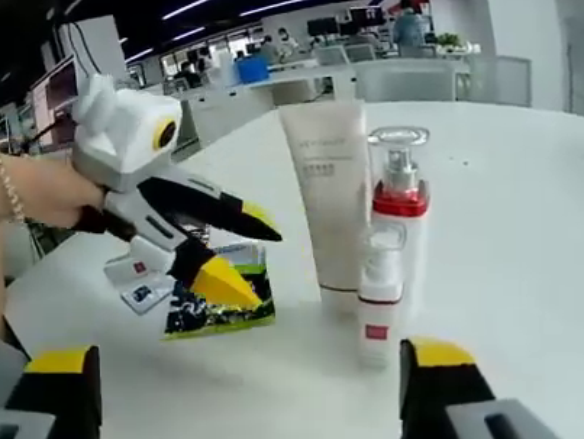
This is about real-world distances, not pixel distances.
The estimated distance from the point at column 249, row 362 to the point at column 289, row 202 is twenty-nine centimetres.
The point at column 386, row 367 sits twenty-two centimetres from the camera.
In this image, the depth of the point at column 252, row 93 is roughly two hundred sixty-one centimetres.
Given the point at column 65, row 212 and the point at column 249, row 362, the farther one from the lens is the point at column 249, row 362.
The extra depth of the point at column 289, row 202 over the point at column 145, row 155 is twenty-nine centimetres.
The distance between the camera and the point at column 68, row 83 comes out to fifty-one centimetres.
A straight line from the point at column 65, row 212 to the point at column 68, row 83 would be fifty-five centimetres long.
